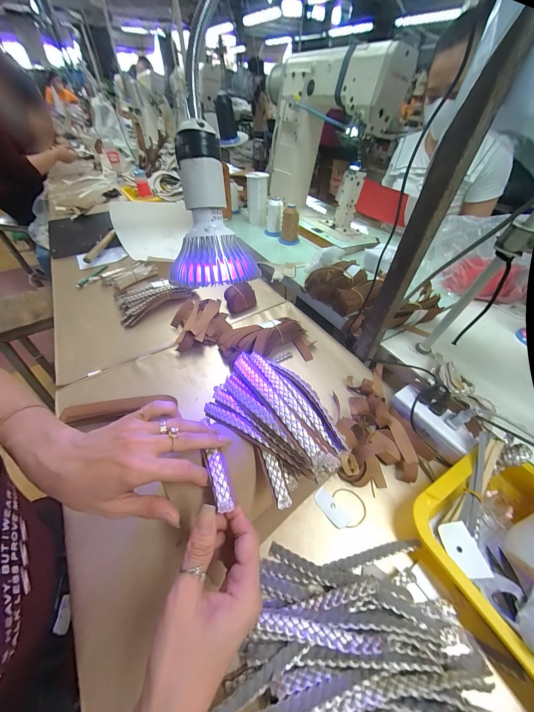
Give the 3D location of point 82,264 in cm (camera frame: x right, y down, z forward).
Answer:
(-55.4, -27.5, 73.3)

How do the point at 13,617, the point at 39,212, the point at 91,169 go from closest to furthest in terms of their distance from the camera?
the point at 13,617, the point at 39,212, the point at 91,169

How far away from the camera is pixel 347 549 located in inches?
11.66

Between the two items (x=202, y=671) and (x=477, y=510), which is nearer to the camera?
(x=202, y=671)

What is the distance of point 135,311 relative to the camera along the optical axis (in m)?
0.576

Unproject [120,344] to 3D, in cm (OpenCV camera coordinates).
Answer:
(-32.4, -2.5, 53.8)

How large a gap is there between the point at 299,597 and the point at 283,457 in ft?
0.490

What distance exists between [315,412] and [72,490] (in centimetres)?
23.7

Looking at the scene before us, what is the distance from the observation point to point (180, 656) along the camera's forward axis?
153mm

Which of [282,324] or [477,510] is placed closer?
[477,510]

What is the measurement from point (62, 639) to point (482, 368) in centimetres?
72.3

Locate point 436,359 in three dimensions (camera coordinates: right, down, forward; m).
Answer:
(0.317, 0.007, 0.458)

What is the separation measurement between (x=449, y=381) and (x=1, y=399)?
24.79 inches

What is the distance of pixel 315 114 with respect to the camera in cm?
72.0

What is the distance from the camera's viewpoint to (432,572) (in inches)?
11.08

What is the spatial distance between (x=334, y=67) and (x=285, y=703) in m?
1.175

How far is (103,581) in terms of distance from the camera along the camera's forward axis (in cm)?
28.7

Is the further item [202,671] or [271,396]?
[271,396]

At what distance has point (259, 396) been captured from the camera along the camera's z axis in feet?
0.877

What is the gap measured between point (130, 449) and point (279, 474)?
0.147 m

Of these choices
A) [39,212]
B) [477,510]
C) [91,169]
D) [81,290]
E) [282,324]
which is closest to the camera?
[477,510]

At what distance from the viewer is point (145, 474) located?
0.203m

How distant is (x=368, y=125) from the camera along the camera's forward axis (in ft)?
2.075
